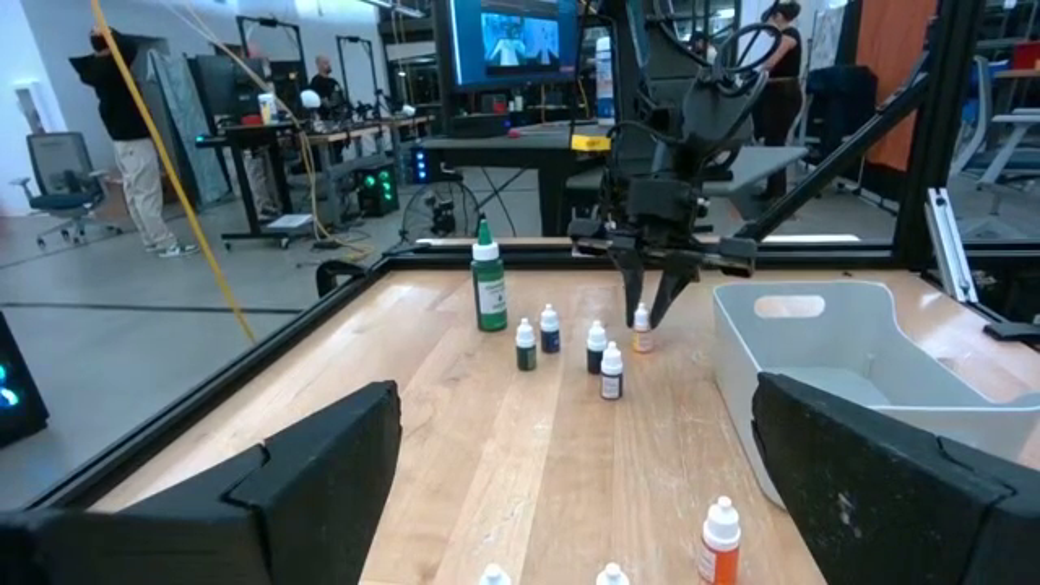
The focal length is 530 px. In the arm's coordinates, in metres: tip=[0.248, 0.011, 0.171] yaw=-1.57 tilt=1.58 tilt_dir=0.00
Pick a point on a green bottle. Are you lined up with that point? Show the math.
Green bottle: at (489, 270)
Going straight down, the gripper lands: below the picture
Offset right in the picture ≈ -0.051 m
Offset up in the picture ≈ 0.433 m
Picture right, in the arm's axes = (cos(yaw), sin(yaw)) = (cos(-1.57), sin(-1.57)) = (0.001, -1.000)
Picture up, in the arm's axes = (-sin(yaw), cos(yaw)) = (1.000, 0.001)
Move = offset right × picture right + offset up × picture up = -0.051 × (0.001, -1.000) + 0.433 × (1.000, 0.001) = (0.433, 0.051) m
New position = tip + move = (0.248, 0.011) + (0.433, 0.051) = (0.681, 0.062) m
Distance to move = √(0.433² + 0.051²) = 0.436 m
Lined up (within 0.02 m)? 0.436 ≥ 0.02, so no
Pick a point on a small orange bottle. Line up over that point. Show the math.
Small orange bottle: at (720, 538)
Going straight down, the gripper lands: below the picture
Offset right in the picture ≈ 0.081 m
Offset up in the picture ≈ 0.109 m
Picture right, in the arm's axes = (cos(yaw), sin(yaw)) = (cos(-1.57), sin(-1.57)) = (0.001, -1.000)
Picture up, in the arm's axes = (-sin(yaw), cos(yaw)) = (1.000, 0.001)
Move = offset right × picture right + offset up × picture up = 0.081 × (0.001, -1.000) + 0.109 × (1.000, 0.001) = (0.109, -0.081) m
New position = tip + move = (0.248, 0.011) + (0.109, -0.081) = (0.357, -0.070) m
Distance to move = √(0.109² + (-0.081)²) = 0.136 m
Lined up already (within 0.02 m)? 0.136 ≥ 0.02, so no
